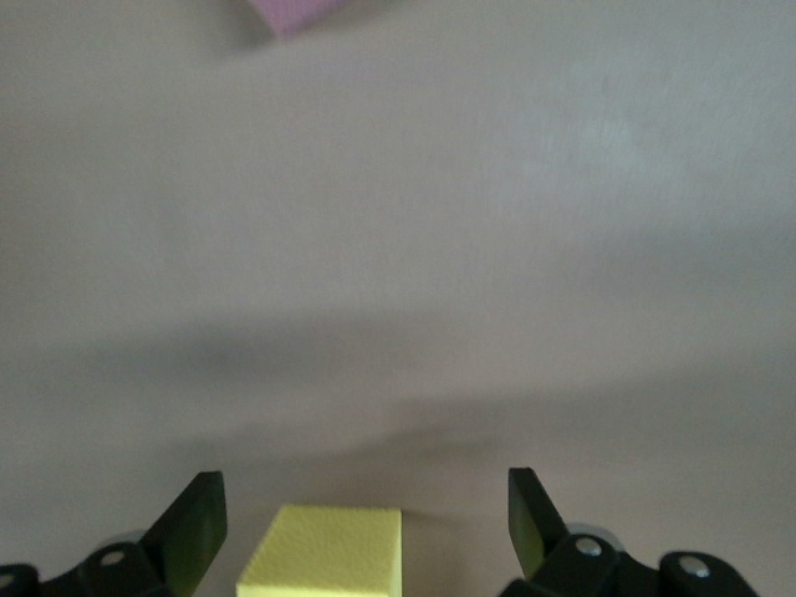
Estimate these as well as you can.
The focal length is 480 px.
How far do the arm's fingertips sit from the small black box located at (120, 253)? I can't tell, because I don't see any small black box.
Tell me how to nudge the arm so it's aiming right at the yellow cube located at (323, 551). Left 0.021 metres, down 0.049 metres
